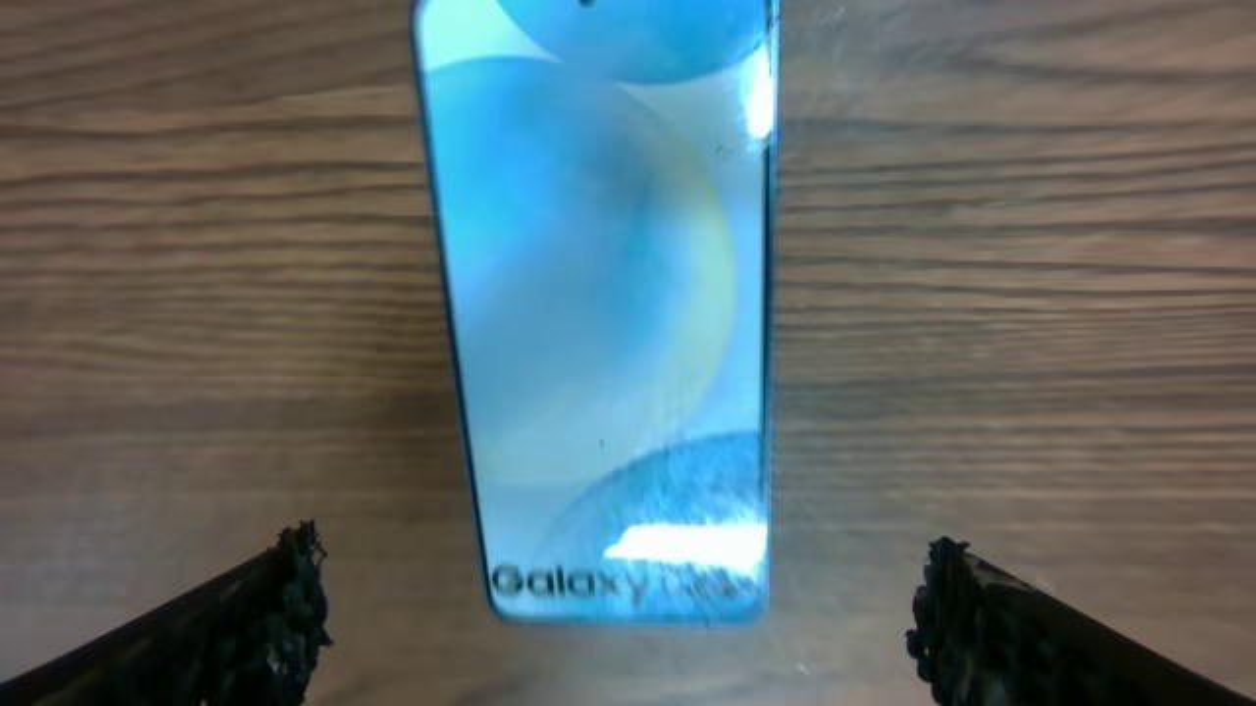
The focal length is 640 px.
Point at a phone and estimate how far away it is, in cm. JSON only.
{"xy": [599, 99], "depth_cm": 13.2}
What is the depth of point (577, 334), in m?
0.147
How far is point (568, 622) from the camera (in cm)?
17.7
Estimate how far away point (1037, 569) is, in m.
0.169
